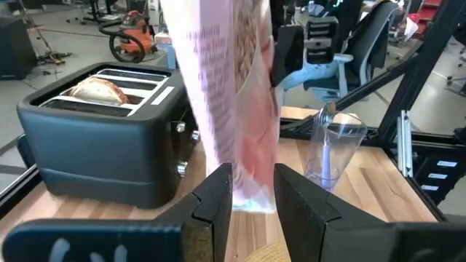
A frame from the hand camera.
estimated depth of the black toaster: 33.3cm
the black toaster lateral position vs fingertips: 18.4cm to the left
